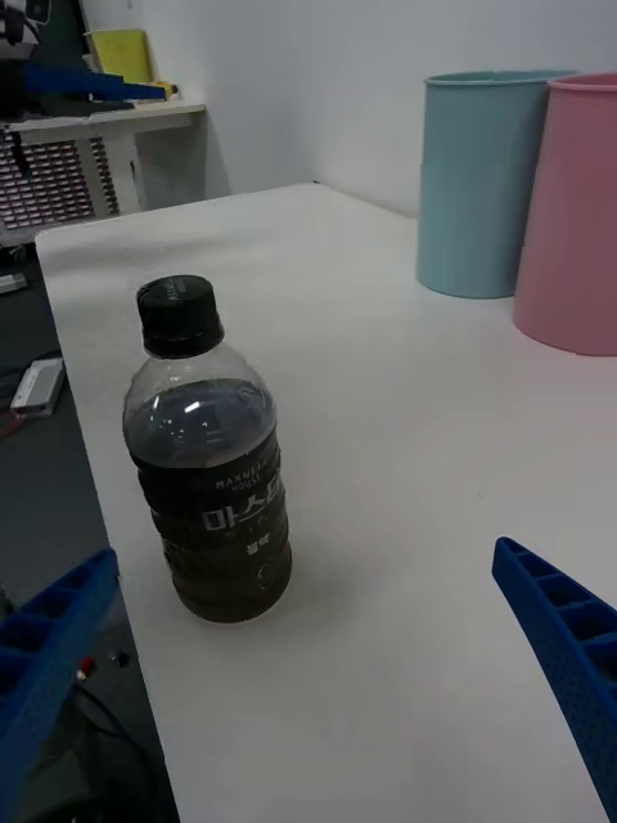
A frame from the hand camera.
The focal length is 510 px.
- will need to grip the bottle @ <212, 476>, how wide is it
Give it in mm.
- Something like 64 mm.
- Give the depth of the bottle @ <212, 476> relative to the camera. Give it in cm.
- 21.2 cm, roughly.
